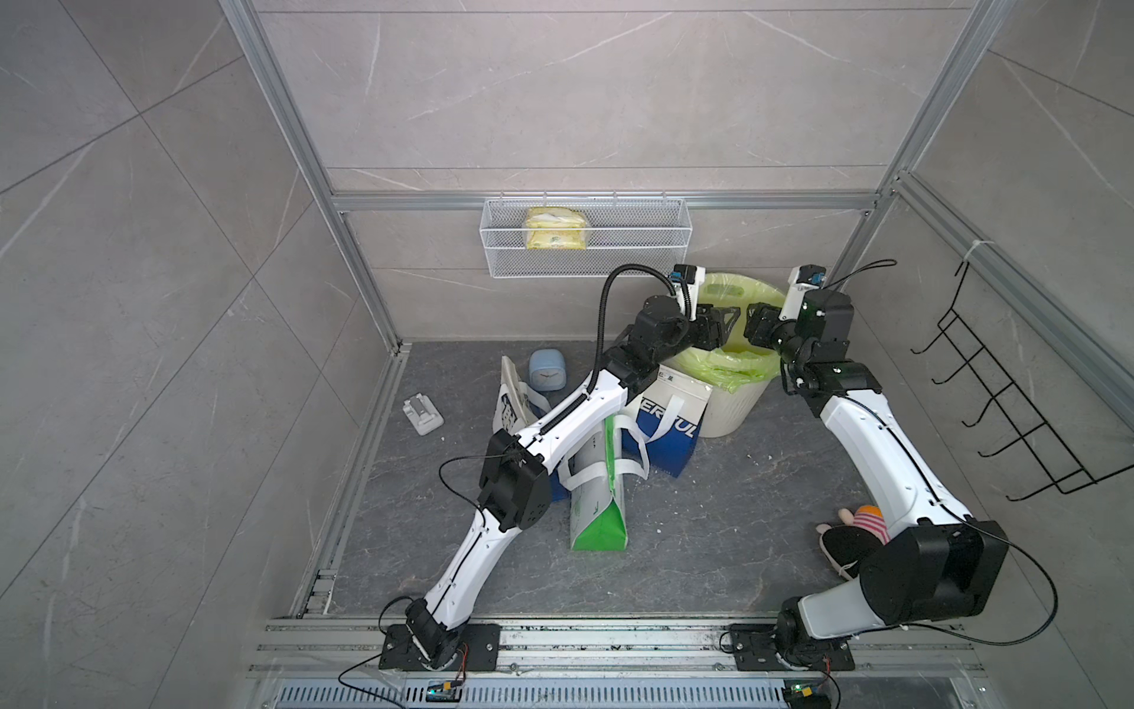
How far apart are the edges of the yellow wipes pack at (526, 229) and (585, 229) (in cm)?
12.1
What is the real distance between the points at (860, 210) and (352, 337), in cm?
122.2
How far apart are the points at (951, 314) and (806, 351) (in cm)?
39.0
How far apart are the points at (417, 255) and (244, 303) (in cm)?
41.6
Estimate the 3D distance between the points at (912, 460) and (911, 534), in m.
0.096
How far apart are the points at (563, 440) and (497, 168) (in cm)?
62.1
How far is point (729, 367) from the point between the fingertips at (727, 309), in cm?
10.7
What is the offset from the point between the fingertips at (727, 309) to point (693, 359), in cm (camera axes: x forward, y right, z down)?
3.6, -5.4, 9.0
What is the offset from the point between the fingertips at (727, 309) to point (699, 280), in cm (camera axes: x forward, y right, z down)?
-7.8, -7.5, -3.7
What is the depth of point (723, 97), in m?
0.799
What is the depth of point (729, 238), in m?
1.026
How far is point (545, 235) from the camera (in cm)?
87.9
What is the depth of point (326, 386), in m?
0.960
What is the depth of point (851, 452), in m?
0.532
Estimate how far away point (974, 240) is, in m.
0.710
